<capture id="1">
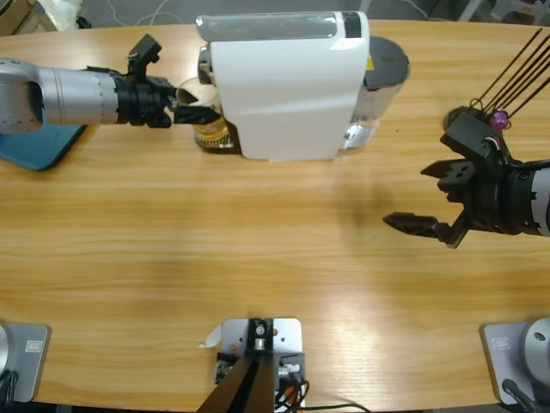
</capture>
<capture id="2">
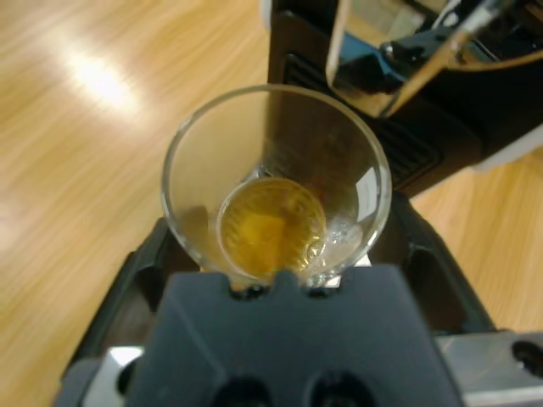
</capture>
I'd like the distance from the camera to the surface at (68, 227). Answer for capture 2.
0.166m
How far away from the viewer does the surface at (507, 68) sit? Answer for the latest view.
0.061m
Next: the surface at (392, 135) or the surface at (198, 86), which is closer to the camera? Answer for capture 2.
the surface at (392, 135)
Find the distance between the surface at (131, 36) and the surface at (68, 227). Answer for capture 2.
0.180m
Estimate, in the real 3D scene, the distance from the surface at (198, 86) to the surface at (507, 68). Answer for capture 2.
0.214m
